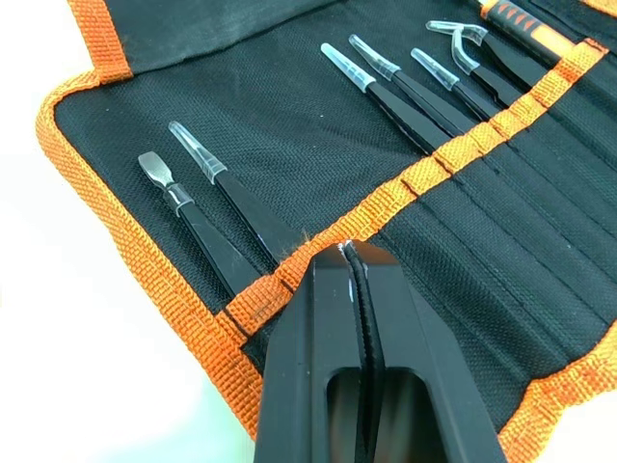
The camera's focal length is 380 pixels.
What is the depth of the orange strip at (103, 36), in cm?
13.5
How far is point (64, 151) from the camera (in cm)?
12.1
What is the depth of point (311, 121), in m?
0.14
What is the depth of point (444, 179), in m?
0.12
